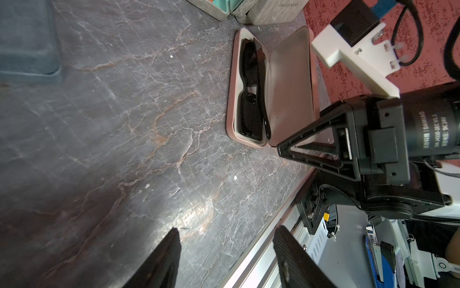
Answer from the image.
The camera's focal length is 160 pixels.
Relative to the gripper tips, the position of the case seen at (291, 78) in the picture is higher.
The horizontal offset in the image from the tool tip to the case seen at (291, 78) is 9 cm to the right.
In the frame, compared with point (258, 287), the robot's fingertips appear higher.
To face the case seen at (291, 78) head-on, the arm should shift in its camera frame up.
